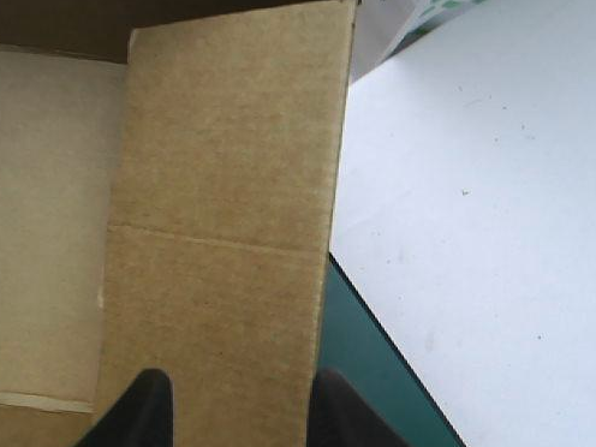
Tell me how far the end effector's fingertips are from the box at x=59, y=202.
It measures 0.157 m.
